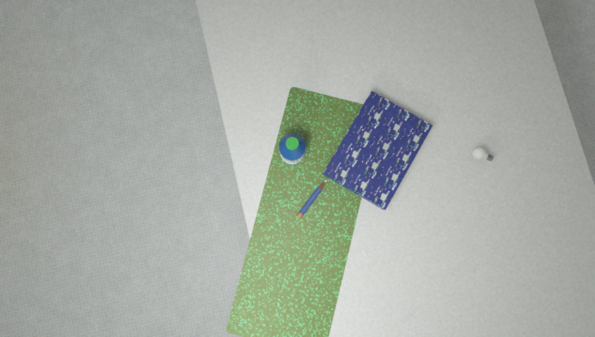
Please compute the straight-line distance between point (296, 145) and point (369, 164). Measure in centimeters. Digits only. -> 22.2
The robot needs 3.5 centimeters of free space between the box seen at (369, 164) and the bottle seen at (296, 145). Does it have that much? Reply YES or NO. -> YES
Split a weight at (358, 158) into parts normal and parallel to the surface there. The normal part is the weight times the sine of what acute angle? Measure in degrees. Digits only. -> 90
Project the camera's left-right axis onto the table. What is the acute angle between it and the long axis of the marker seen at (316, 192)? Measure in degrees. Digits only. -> 53
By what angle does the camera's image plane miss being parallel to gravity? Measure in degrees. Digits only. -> 83
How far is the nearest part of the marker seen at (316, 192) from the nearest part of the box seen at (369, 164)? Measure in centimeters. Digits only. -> 0.7
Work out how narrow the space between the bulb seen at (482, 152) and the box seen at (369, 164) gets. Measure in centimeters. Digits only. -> 12.6
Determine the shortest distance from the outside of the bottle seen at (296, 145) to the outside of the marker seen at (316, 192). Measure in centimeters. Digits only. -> 8.0
